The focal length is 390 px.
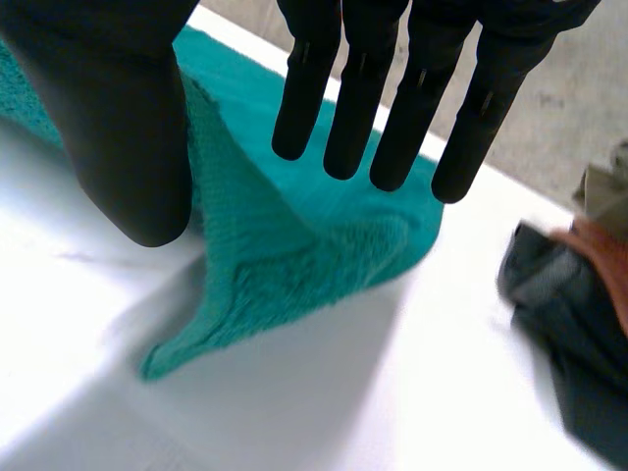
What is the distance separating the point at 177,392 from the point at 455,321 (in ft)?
0.502

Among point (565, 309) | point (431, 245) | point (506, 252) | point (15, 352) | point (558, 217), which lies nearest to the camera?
point (15, 352)

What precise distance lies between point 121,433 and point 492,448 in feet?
0.459

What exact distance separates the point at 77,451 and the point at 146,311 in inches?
1.97

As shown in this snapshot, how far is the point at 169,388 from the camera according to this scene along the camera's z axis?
0.407ft

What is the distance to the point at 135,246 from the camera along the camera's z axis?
16.4 cm

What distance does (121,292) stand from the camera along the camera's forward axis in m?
0.144

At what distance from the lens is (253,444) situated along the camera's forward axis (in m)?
0.121

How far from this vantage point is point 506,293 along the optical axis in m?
0.255

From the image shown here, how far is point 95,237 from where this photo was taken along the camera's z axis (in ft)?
0.523

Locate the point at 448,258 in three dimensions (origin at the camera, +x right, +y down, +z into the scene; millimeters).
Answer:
(96, 18, 269)

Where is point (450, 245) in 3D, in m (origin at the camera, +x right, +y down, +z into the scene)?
(0.104, 0.010, 0.285)

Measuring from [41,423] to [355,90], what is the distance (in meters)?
0.142

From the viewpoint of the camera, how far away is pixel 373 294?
0.666ft

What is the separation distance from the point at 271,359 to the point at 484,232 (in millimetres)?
253

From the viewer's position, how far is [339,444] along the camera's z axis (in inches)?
5.20

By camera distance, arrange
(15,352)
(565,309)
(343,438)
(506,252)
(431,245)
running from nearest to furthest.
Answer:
(15,352), (343,438), (565,309), (431,245), (506,252)

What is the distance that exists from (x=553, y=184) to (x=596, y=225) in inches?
13.42

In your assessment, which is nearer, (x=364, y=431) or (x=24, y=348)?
(x=24, y=348)

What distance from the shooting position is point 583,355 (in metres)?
0.197

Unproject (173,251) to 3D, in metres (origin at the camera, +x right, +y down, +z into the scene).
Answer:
(-0.061, 0.009, 0.171)

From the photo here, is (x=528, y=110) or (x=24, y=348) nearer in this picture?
(x=24, y=348)

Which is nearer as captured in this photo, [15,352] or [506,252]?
[15,352]
